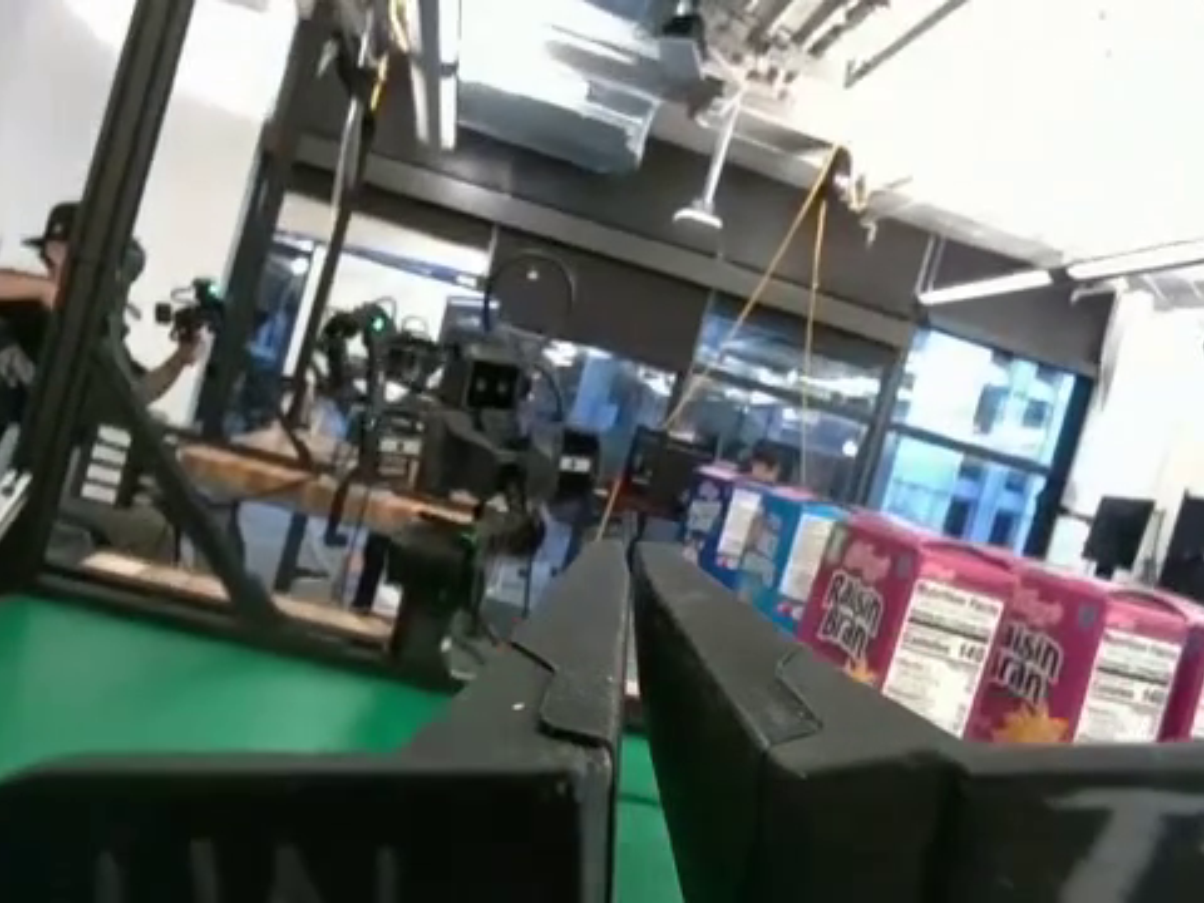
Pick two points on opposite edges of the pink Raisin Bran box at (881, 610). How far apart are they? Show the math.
Actual size ≈ 7.3 cm
Opposite edges: (812, 585), (991, 651)
Apparent size = √((991 - 812)² + (651 - 585)²) = 191 px
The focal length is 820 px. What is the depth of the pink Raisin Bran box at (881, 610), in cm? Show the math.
Depth = focal length × actual size / apparent size = 820 × 7.3 / 191 = 31.3 cm
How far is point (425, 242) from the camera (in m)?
4.438
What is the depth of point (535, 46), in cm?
405.1
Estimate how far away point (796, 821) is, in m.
0.053
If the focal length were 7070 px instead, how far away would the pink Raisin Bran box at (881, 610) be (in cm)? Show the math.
Depth = focal length × actual size / apparent size = 7070 × 7.3 / 191 = 270.2 cm
